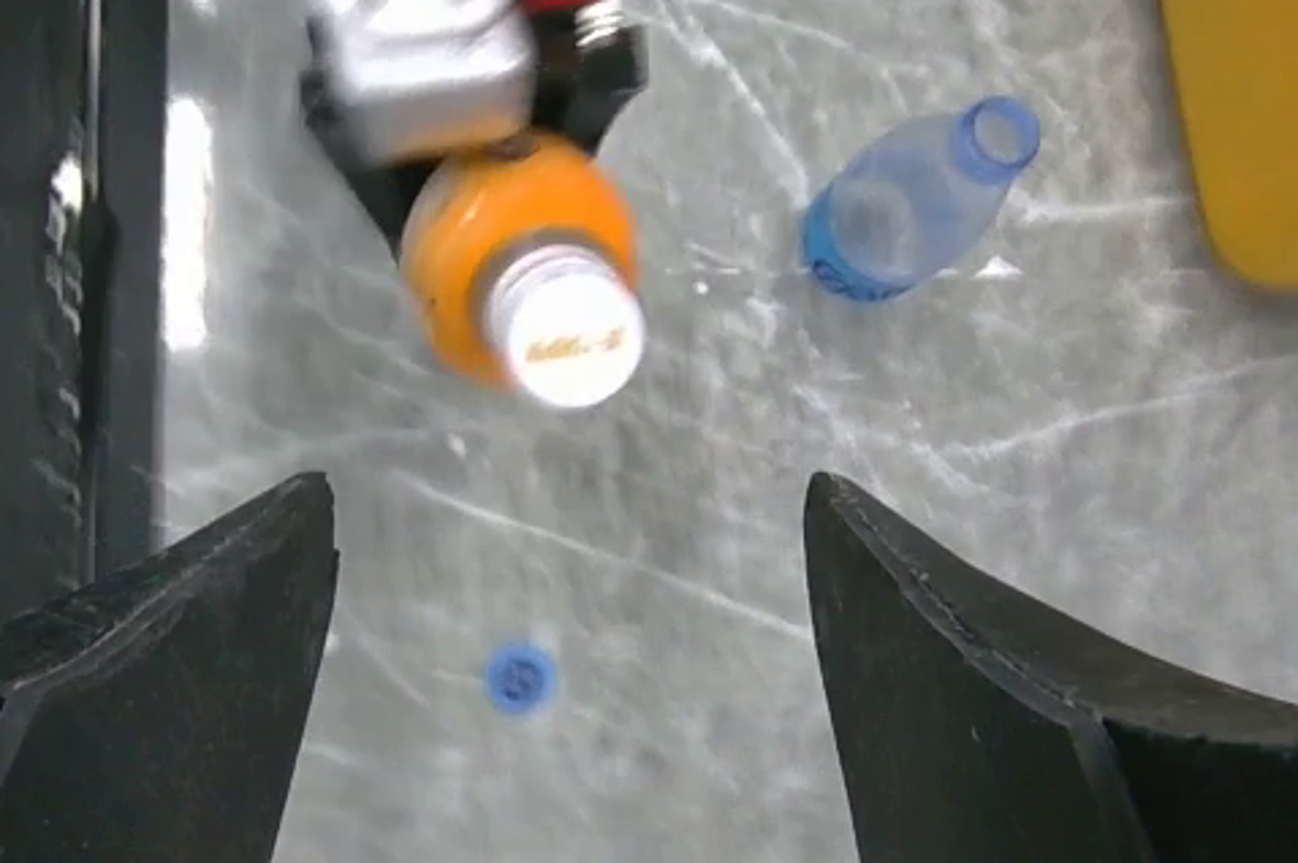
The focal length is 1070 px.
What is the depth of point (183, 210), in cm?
49.4
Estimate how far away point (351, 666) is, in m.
0.489
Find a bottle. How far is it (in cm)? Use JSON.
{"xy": [905, 210], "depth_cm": 43.3}
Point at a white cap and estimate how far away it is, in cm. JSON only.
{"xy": [563, 327], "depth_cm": 21.5}
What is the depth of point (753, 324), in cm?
53.6
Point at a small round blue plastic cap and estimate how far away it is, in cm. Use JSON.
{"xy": [520, 674], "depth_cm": 49.8}
